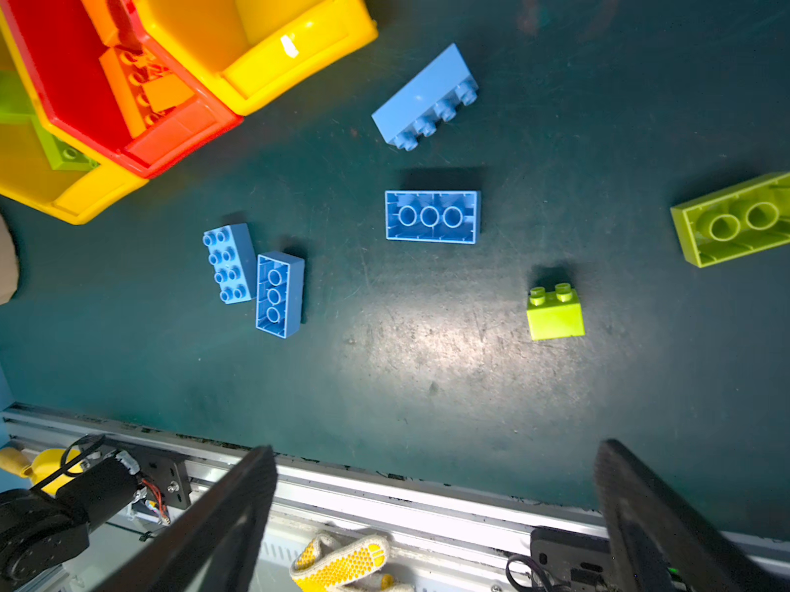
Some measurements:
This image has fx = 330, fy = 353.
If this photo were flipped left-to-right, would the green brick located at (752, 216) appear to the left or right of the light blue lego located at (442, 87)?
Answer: left
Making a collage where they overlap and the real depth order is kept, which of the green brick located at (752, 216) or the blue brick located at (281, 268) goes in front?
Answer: the green brick
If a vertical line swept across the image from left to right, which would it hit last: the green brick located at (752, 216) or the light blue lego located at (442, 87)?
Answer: the green brick
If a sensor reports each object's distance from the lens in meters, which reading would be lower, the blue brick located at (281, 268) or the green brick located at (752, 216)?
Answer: the green brick
